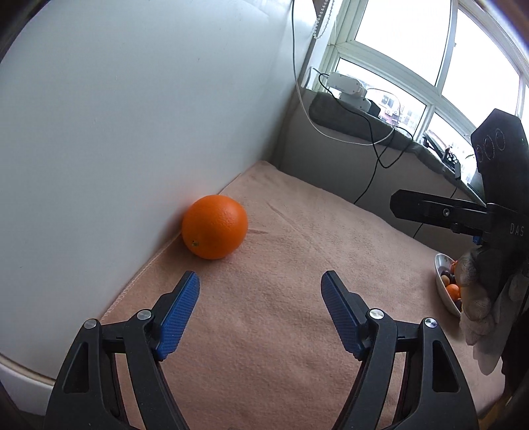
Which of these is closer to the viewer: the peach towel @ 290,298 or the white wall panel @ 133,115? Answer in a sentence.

Looking at the peach towel @ 290,298 and the white wall panel @ 133,115, what sits nearer the lens is the white wall panel.

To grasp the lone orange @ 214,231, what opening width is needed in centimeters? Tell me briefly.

Edge to edge, the lone orange @ 214,231 spans 6.4 cm.

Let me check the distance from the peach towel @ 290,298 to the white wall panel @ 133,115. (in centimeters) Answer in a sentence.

The white wall panel @ 133,115 lies at a distance from the peach towel @ 290,298 of about 20.6 cm.

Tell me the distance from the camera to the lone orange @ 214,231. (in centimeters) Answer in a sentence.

The lone orange @ 214,231 has a depth from the camera of 18.7 cm.

